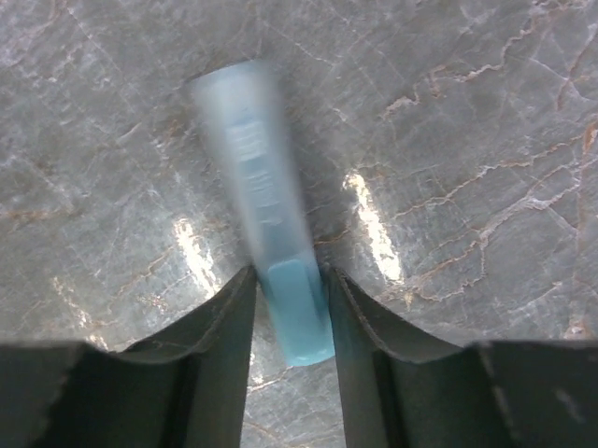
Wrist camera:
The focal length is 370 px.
From this vantage point, how far off is the spot at pixel (x=47, y=263) (inches)? Just the number. 6
Camera-wise, the spot at pixel (x=169, y=342) or the spot at pixel (x=381, y=272), which is closer? spot at pixel (x=169, y=342)
Give me the range from the camera to the spot at pixel (x=550, y=203). [inches] Just the number. 6
is the spot at pixel (x=46, y=206) further away than 3 inches from cam
Write 1 for yes and 0 for no. 1
